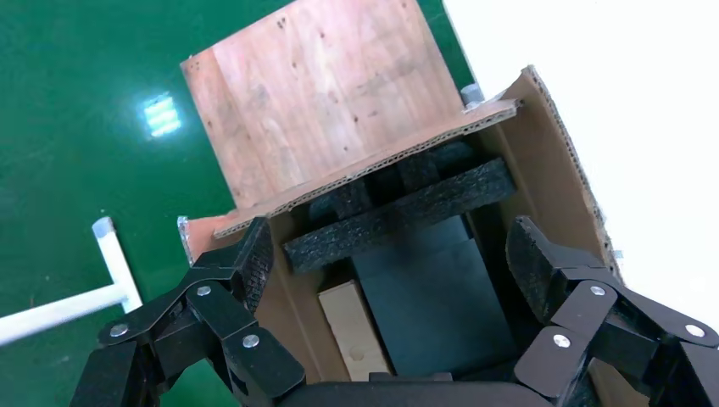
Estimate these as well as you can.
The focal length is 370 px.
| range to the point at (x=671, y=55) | 40 cm |
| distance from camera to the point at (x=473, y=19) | 42 cm |
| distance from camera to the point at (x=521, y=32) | 41 cm |
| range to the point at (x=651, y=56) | 40 cm |
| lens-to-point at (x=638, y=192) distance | 42 cm |
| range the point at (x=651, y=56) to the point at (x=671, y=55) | 2 cm |
